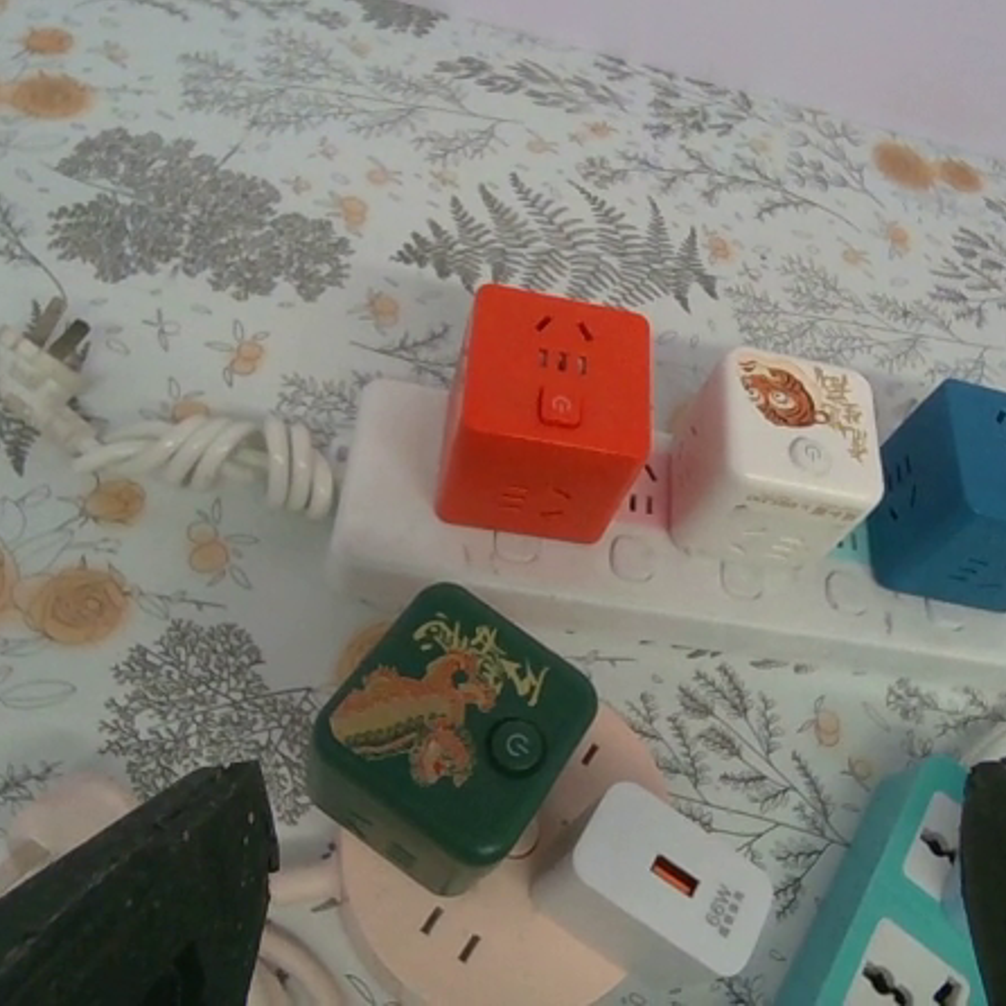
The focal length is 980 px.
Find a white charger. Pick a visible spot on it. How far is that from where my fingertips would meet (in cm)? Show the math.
Where the fingertips would meet: at (613, 815), depth ≈ 9.5 cm
White charger: at (652, 892), depth ≈ 24.0 cm
Forward = object depth - fingertip depth = 24.0 - 9.5 = 14.5 cm
Right of the fingertips ≈ 1.2 cm
Down from the fingertips ≈ 7.1 cm
Distance = √(forward² + right² + down²) = √(14.5² + 1.2² + 7.1²) = 16.2 cm
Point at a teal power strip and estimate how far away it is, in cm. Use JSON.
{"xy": [887, 955], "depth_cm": 29.6}
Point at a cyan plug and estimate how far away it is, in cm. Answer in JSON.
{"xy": [986, 526], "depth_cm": 32.7}
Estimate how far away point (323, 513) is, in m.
0.336
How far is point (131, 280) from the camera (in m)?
0.390
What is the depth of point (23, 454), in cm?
33.9
